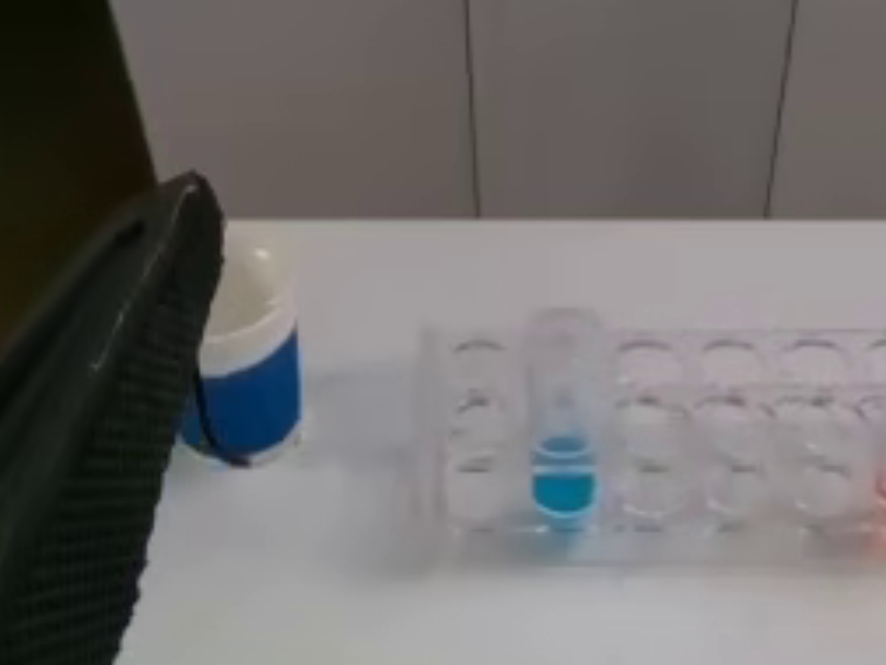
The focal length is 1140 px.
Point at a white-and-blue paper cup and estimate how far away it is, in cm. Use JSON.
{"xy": [250, 355], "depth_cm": 48.7}
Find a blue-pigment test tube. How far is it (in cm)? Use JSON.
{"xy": [569, 355], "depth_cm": 44.9}
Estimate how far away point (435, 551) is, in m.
0.497
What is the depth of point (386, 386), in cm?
57.4
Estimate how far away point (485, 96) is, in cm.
143.3
